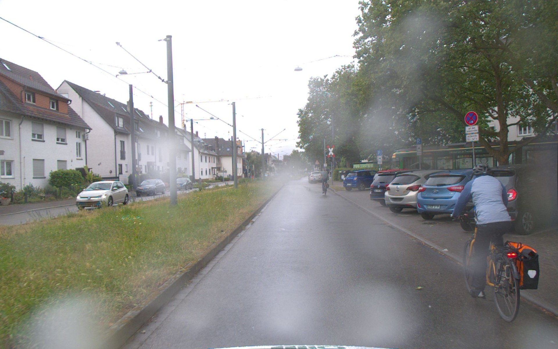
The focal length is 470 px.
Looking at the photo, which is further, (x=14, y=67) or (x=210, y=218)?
(x=14, y=67)

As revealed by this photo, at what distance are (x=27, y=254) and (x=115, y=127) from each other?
166 feet

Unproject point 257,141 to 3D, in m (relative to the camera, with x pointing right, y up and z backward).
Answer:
(-3.45, 3.80, -62.50)

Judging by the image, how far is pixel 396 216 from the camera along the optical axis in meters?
16.3

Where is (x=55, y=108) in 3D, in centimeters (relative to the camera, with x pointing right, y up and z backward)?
(-2109, 555, -4331)

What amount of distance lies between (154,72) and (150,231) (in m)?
11.5

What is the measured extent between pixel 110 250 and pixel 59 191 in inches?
1306

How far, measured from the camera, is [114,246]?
27.3 ft

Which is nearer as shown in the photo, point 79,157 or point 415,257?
point 415,257

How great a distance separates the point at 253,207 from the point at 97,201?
10683 millimetres

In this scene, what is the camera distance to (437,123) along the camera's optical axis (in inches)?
1882

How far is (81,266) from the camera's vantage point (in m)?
5.90

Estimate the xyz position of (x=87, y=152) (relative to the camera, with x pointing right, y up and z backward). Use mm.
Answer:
(-23076, 2147, -55197)

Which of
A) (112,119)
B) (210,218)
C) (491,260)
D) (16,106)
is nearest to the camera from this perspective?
(491,260)

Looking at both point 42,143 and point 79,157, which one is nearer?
point 42,143

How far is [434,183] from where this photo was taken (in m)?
14.4

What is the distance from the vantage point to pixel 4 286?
5.71 m

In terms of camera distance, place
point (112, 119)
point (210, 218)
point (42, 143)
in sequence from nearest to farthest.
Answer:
point (210, 218) < point (42, 143) < point (112, 119)

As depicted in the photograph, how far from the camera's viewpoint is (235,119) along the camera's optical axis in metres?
38.2

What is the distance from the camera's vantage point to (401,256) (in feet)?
29.2

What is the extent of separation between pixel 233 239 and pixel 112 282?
579 centimetres

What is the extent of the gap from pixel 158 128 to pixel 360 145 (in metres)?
33.0

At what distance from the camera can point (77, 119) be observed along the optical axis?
152 feet
